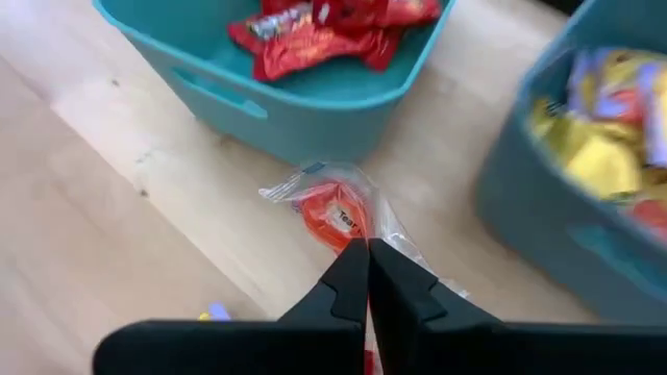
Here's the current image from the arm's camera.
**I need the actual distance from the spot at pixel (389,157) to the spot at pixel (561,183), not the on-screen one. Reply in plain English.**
The distance from the spot at pixel (389,157) to the spot at pixel (561,183) is 10.0 cm.

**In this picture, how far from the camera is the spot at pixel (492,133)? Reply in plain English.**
The scene depth at the spot at pixel (492,133) is 21.0 cm.

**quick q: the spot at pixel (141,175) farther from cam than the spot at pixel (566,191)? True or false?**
True

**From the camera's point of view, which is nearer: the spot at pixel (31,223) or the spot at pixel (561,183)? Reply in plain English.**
Of the spot at pixel (31,223) and the spot at pixel (561,183), the shallower in depth is the spot at pixel (561,183).

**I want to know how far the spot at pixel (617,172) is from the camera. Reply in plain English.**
The spot at pixel (617,172) appears at a camera distance of 15.6 cm.

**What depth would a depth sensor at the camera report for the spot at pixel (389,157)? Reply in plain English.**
The spot at pixel (389,157) lies at roughly 20.1 cm from the camera.

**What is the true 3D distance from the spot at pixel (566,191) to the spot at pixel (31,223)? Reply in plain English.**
In the real scene, the spot at pixel (566,191) and the spot at pixel (31,223) are separated by 24.8 cm, point to point.

